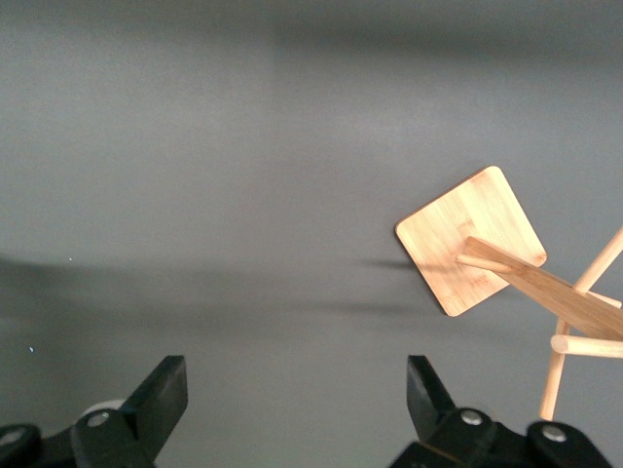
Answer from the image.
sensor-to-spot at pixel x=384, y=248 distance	0.524 meters
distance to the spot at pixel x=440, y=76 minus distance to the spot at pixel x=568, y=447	0.395 meters
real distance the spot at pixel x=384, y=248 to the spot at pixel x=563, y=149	0.273 meters
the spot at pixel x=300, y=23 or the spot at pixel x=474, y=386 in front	the spot at pixel x=300, y=23
